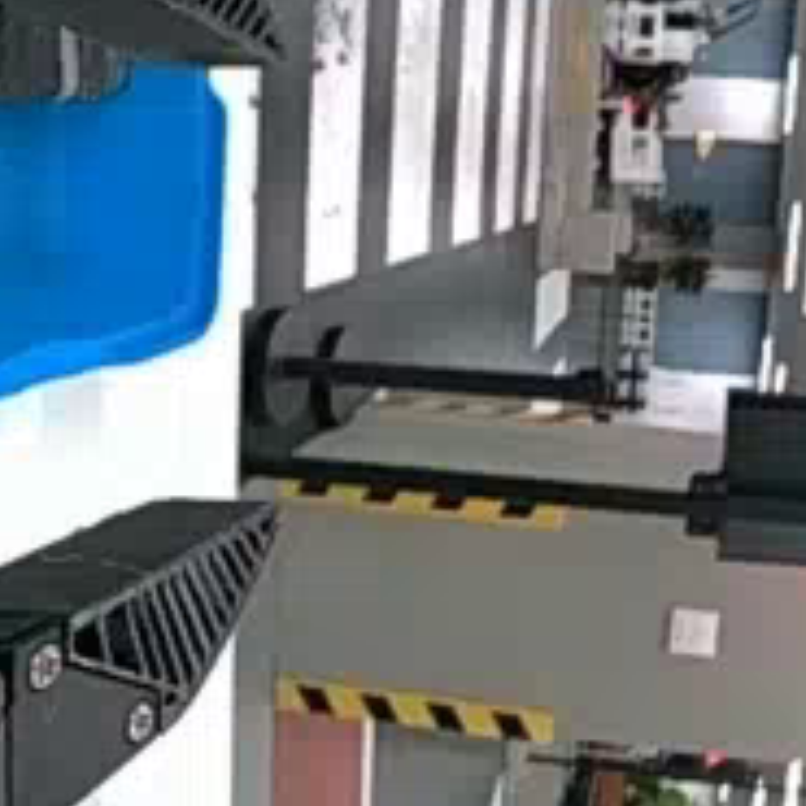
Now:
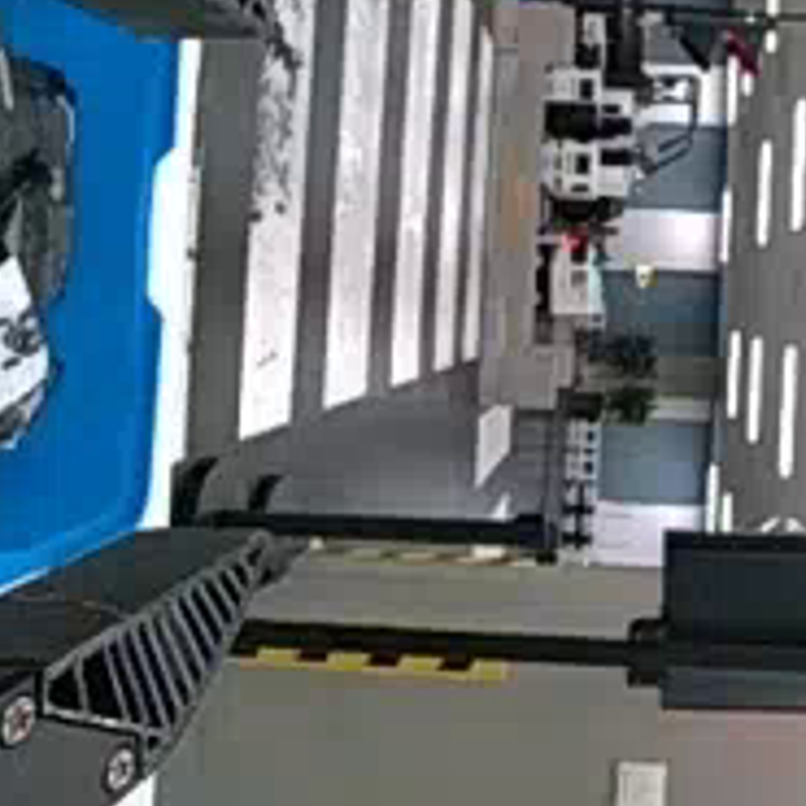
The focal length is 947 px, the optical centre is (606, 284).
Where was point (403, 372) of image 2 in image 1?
[463, 232]
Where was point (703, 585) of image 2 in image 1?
[767, 443]
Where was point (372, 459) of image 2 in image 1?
[434, 317]
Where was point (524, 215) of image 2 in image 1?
[586, 78]
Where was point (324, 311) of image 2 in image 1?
[387, 167]
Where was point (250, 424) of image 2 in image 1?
[316, 276]
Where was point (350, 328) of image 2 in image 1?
[412, 186]
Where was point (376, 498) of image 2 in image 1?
[439, 355]
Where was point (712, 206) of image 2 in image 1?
[778, 74]
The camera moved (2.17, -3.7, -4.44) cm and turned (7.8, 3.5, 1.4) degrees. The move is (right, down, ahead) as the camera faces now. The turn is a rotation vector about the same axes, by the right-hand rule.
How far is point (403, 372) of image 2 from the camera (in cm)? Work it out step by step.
Match in image 1: (463, 232)
Lens distortion: small
Without the rotation = (463, 232) rotated by (-7.8, -3.5, -1.4) degrees = (403, 366)
Disparity in y = 366 - 372 = -6 px, too small to triangulate
Depth by eye ≈ 448.5 cm
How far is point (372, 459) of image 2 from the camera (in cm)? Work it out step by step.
Match in image 1: (434, 317)
Lens distortion: small
Without the rotation = (434, 317) rotated by (-7.8, -3.5, -1.4) degrees = (373, 454)
Disparity in y = 454 - 459 = -5 px, too small to triangulate
Depth by eye ≈ 404.6 cm
